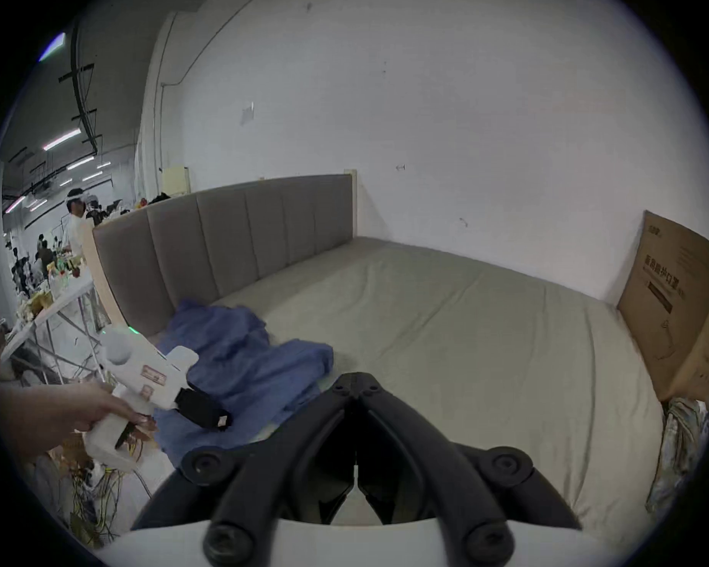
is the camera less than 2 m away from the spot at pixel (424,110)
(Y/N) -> Y
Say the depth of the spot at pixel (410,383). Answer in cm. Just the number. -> 36.9
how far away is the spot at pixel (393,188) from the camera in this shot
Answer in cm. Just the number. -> 102.3
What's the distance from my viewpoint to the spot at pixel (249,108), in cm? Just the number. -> 131.1
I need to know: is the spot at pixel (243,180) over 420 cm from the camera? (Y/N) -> N
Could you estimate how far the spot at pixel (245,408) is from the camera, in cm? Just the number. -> 31.8
